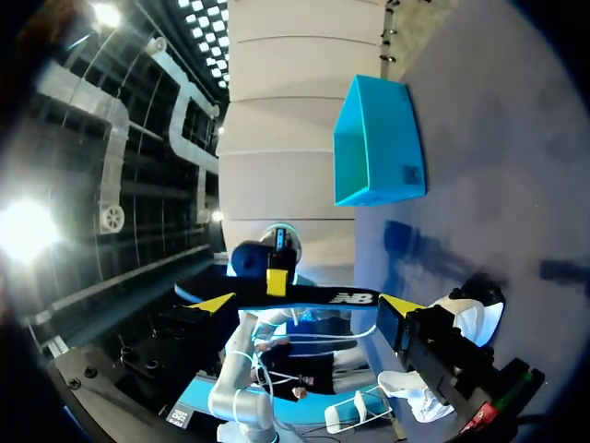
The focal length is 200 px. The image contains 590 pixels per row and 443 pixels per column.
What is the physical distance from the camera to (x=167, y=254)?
3658 mm

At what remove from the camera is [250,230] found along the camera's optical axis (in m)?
1.989

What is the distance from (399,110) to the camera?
357 millimetres

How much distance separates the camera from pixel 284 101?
6.005 ft

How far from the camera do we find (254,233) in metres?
2.002

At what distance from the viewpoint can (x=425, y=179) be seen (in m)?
0.363

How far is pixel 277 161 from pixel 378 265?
1.456 metres

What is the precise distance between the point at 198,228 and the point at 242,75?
4.349 meters

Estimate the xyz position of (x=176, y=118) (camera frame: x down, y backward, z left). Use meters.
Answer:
(-2.413, -3.079, 2.936)

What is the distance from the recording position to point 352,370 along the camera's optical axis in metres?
1.205

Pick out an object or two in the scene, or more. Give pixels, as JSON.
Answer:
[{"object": "insole", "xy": [323, 295]}]

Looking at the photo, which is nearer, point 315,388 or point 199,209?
point 315,388

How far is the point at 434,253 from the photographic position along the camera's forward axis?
33.7 cm

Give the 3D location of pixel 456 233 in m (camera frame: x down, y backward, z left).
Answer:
(0.011, -0.272, -0.263)

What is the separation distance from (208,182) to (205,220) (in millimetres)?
1087

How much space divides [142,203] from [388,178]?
13.726 feet

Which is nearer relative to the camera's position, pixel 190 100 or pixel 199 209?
pixel 190 100

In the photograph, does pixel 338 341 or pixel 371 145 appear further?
pixel 338 341
